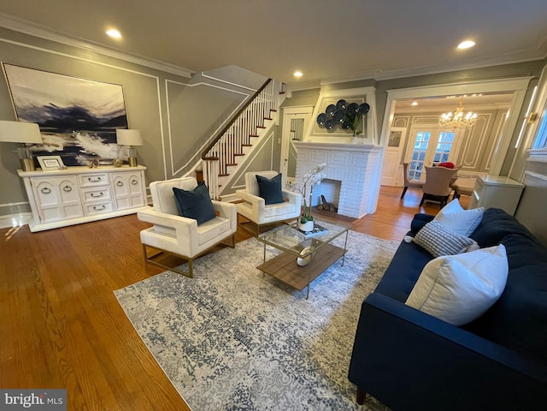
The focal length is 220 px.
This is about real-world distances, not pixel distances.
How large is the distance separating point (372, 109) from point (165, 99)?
389cm

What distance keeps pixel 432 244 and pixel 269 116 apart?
179 inches

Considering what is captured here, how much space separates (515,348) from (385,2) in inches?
103

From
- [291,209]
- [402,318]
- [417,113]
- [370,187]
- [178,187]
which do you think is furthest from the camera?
[417,113]

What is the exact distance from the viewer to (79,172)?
3.17 m

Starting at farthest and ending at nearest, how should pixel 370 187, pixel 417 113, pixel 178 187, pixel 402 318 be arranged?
pixel 417 113, pixel 370 187, pixel 178 187, pixel 402 318

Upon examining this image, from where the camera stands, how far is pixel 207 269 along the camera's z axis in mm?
2359

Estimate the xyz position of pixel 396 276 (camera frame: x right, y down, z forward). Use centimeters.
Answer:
(88, 50, 157)

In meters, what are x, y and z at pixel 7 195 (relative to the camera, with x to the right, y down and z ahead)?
(-3.68, -0.14, 3.04)

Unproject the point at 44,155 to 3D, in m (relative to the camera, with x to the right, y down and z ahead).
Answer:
(-3.26, -0.71, 3.14)

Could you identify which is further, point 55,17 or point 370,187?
point 370,187

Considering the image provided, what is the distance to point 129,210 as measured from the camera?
3789mm

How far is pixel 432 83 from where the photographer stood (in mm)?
3547

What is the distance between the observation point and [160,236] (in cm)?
226

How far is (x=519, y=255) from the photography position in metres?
1.26

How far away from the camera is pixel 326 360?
1.43 m

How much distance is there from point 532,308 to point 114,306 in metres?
2.48

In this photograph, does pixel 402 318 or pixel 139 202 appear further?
pixel 139 202

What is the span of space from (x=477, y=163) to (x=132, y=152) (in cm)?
872

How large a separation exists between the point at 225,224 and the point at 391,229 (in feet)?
9.23

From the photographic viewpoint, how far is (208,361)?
1.39 m

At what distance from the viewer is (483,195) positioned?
2777mm

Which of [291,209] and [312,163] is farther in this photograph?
[312,163]
